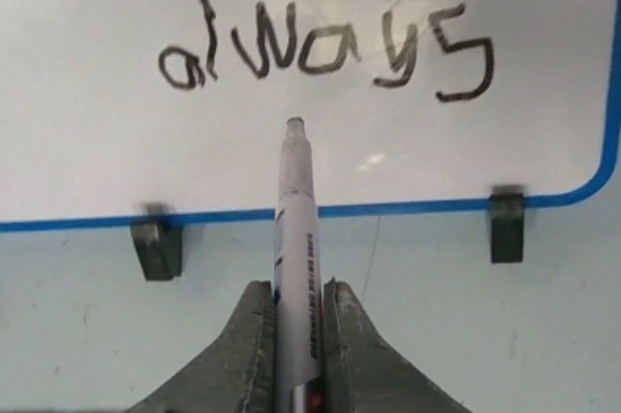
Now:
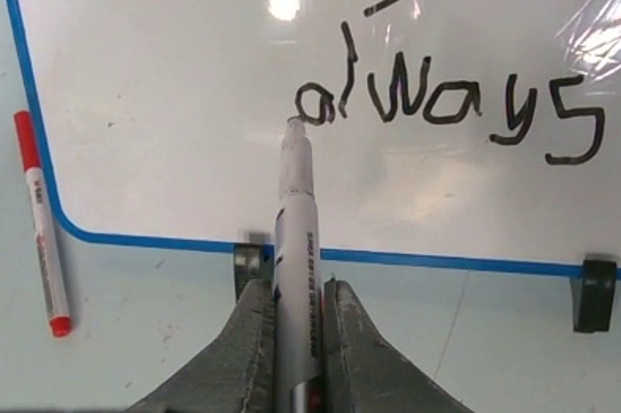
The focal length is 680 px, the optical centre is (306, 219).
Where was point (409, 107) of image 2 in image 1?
[281, 60]
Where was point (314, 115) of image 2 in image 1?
[182, 80]
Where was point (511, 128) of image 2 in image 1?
[395, 69]
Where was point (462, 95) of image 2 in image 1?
[337, 40]
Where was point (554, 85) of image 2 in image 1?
[434, 19]
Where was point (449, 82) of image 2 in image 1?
[321, 28]
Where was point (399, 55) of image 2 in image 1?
[260, 5]
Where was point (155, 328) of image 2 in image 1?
[72, 310]
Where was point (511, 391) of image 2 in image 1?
[433, 329]
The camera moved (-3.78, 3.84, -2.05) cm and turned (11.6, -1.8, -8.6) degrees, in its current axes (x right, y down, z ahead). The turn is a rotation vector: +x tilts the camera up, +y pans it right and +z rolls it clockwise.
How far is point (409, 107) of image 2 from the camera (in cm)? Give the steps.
In image 1: (281, 60)
Lens distortion: small
Without the rotation = (281, 60) rotated by (-11.6, 1.8, 8.6) degrees = (316, 200)
Shift in x = 316 - 409 = -93 px
Pixels from centre = 316 - 306 = 10 px
Depth = (focal length × move right - pixels from centre × move ahead) / shift = (680 × (-3.78) - 10 × (-2.05)) / (-93) = (-2570.4 - (-20.5)) / (-93) = -2549.9 / (-93) = 27.4 cm
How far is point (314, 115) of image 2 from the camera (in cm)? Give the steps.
In image 1: (182, 80)
Lens distortion: small
Without the rotation = (182, 80) rotated by (-11.6, 1.8, 8.6) degrees = (218, 205)
Shift in x = 218 - 314 = -96 px
Pixels from centre = 218 - 306 = -88 px
Depth = (focal length × move right - pixels from centre × move ahead) / shift = (680 × (-3.78) - (-88) × (-2.05)) / (-96) = (-2570.4 - 180.4) / (-96) = -2750.8 / (-96) = 28.7 cm
